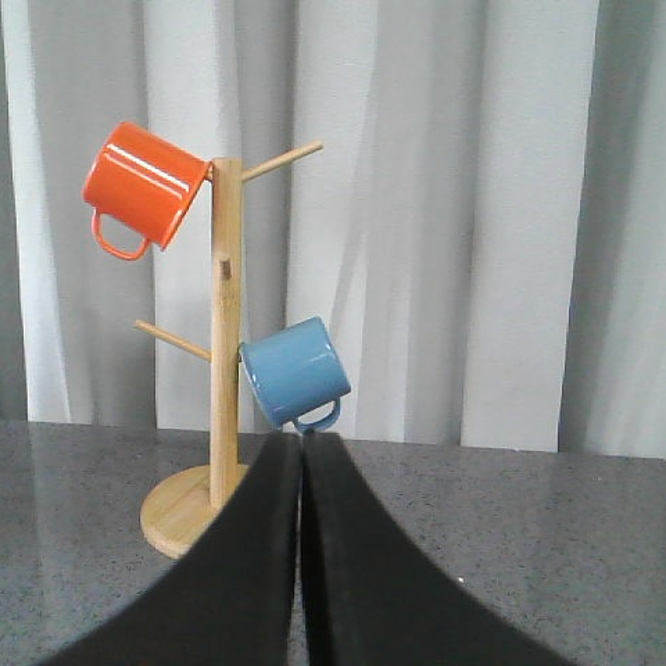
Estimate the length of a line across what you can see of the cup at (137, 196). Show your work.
Physical size: about 6.6 cm
Opposite edges: (90, 172), (181, 219)
Size in pixels = sqrt((181 - 90)^2 + (219 - 172)^2) = 102 px
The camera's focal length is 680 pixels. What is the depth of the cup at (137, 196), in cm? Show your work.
Distance from the camera = focal length * physical size / size in pixels = 680 * 6.6 / 102 = 44.0 cm
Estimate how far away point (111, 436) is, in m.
0.69
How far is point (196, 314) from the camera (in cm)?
66.8
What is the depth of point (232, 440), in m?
0.55
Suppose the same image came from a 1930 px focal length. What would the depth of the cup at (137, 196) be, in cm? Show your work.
Distance from the camera = focal length * physical size / size in pixels = 1930 * 6.6 / 102 = 124.9 cm
